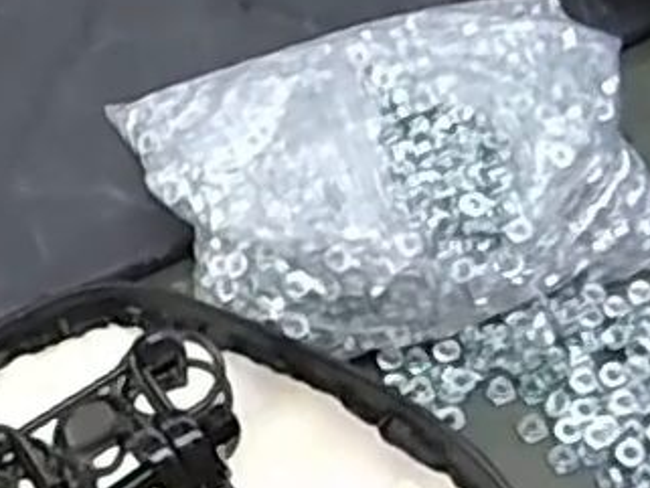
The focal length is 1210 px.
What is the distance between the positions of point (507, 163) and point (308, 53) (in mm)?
133

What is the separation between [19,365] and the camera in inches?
19.87

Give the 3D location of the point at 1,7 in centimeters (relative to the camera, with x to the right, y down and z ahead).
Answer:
(-18.9, -13.8, 69.7)

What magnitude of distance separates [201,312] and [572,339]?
174 millimetres

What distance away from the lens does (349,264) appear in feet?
1.74

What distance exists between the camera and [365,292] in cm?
53.3

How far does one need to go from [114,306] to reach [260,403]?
82 millimetres

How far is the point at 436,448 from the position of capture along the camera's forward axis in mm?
441

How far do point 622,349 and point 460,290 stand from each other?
0.08 meters

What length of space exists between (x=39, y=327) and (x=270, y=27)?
10.02 inches

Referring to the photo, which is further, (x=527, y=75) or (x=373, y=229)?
(x=527, y=75)

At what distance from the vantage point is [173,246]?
1.921 ft

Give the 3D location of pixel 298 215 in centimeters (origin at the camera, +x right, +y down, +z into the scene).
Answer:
(-1.2, -1.3, 54.0)

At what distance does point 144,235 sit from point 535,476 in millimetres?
217

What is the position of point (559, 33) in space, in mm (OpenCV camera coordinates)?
(123, -110, 625)

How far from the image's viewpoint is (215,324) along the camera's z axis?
486 millimetres

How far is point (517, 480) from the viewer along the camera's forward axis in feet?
1.70

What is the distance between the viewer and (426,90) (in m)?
0.60

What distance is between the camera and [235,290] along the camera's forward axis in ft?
1.80
